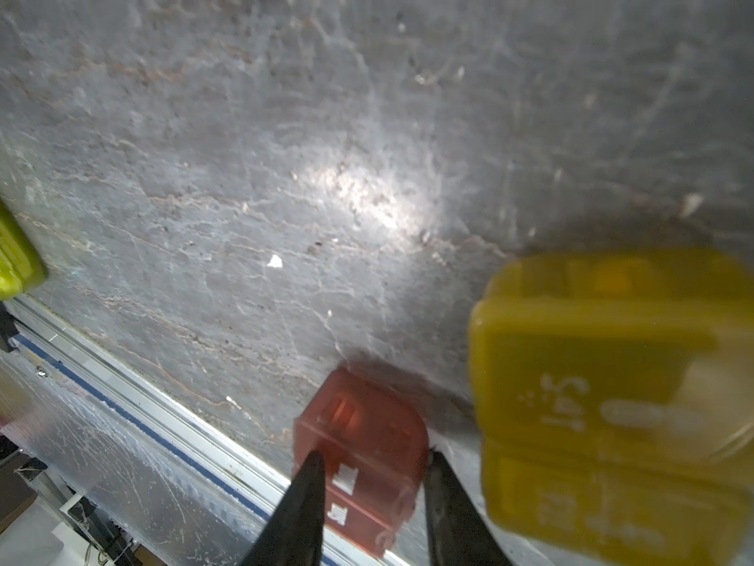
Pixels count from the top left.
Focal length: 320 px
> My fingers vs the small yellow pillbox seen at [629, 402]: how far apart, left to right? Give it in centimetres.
About 3.6 centimetres to the right.
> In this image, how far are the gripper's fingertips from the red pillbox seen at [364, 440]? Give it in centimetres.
Estimated at 0.9 centimetres.
